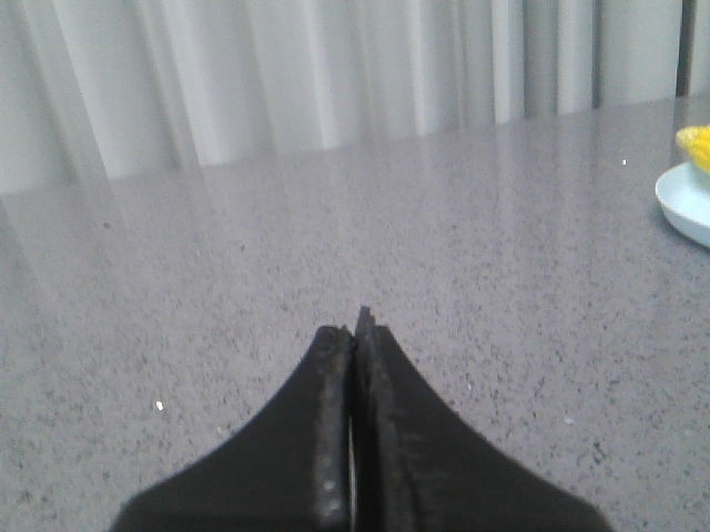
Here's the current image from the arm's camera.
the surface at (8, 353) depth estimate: 34.6 cm
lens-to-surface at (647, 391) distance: 23.9 cm
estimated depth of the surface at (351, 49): 69.6 cm
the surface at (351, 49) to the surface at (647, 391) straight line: 56.9 cm
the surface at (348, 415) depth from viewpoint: 9.4 cm
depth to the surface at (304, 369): 9.9 cm
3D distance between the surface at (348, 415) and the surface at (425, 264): 29.0 cm
